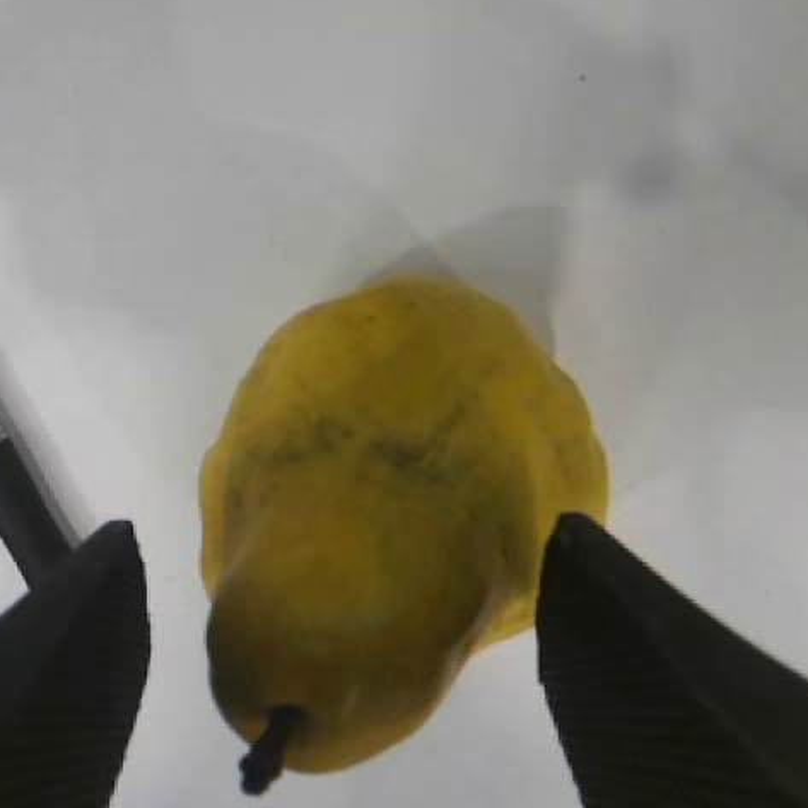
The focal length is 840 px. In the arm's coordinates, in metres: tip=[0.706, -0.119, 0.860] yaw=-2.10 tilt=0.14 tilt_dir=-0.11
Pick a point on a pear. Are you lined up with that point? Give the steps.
Pear: pixel (402, 503)
Going straight down, the gripper lands at: (336, 541)
Gap right in the picture ≈ 0.009 m
Gap up in the picture ≈ 0.009 m
Picture right, in the arm's axes = (cos(yaw), sin(yaw)) = (cos(-2.10), sin(-2.10)) = (-0.505, -0.863)
Picture up, in the arm's axes = (-sin(yaw), cos(yaw)) = (0.863, -0.505)
Move = gap right × picture right + gap up × picture up = 0.009 × (-0.505, -0.863) + 0.009 × (0.863, -0.505) = (0.003, -0.012) m
Goal = tip + move = (0.706, -0.119) + (0.003, -0.012) = (0.709, -0.131) m
Distance to move = √(0.003² + (-0.012)²) = 0.012 m
Lined up (within 0.02 m)? 0.012 < 0.02, so yes
